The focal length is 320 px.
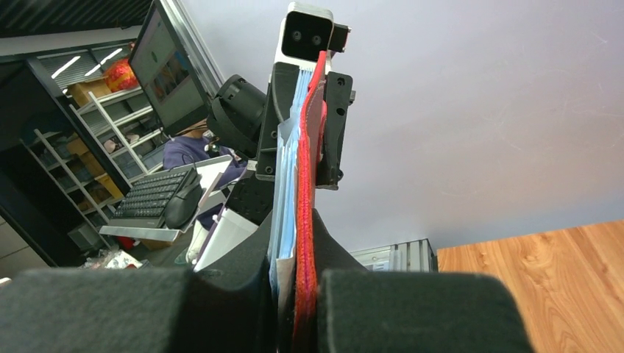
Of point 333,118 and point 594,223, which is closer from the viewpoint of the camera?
point 333,118

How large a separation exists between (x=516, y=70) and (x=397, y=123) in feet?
0.72

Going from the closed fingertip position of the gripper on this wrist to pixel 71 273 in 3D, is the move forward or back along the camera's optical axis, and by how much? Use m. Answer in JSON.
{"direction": "back", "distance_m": 0.116}

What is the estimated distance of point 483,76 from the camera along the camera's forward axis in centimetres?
56.3

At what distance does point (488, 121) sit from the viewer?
59.4cm

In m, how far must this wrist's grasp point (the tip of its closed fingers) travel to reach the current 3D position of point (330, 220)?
0.66

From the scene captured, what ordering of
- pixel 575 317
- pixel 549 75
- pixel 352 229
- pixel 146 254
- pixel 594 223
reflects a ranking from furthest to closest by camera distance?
1. pixel 146 254
2. pixel 352 229
3. pixel 594 223
4. pixel 549 75
5. pixel 575 317

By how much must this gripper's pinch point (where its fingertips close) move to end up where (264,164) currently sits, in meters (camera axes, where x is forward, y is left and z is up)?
(0.111, 0.031, 0.028)

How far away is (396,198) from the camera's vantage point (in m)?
0.72

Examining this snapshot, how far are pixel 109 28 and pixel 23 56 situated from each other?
1.13 metres

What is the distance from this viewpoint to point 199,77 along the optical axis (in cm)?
54.8

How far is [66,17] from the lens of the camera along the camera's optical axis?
11.576ft

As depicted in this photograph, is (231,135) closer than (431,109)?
Yes

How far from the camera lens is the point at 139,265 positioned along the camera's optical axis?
3235 millimetres

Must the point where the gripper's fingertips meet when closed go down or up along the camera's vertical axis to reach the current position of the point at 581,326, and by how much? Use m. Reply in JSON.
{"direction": "down", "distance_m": 0.198}

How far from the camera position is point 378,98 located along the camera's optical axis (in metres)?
0.63

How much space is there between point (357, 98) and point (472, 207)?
34.1cm

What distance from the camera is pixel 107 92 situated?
3.86 metres

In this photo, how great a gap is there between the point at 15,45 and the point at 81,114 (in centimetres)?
85.1

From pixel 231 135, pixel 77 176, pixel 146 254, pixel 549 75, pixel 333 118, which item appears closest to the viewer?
pixel 333 118

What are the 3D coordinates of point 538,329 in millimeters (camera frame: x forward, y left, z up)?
(471, -344, -233)

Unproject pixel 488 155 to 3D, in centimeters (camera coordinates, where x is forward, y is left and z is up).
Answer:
(62.2, -35.6, 3.8)

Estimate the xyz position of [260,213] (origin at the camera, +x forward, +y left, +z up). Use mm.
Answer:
(385, 60, -47)

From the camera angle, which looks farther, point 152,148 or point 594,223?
point 152,148

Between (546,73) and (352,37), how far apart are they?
0.34 metres

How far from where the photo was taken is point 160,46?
1.907 feet

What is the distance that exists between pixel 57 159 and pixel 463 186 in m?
4.55
